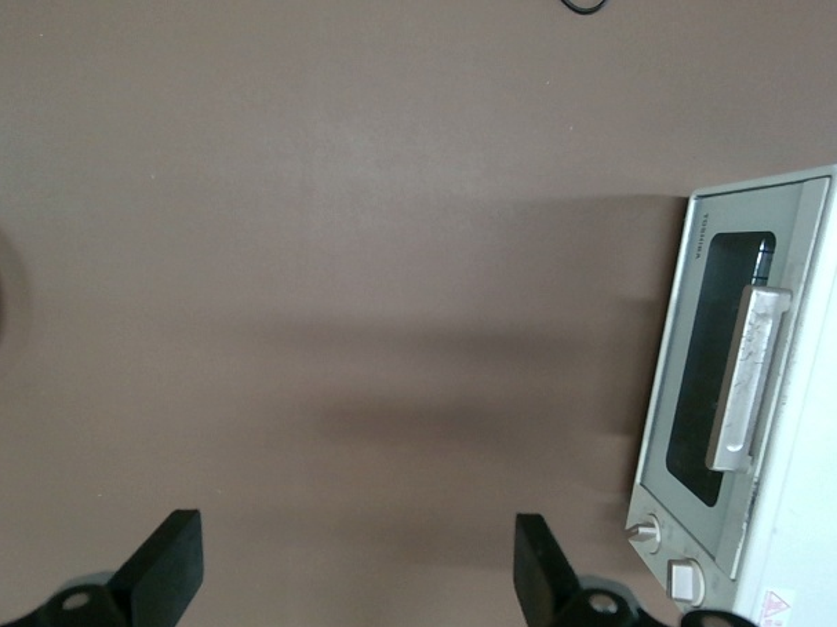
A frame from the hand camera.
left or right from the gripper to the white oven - Right.
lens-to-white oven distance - 39.8 centimeters.
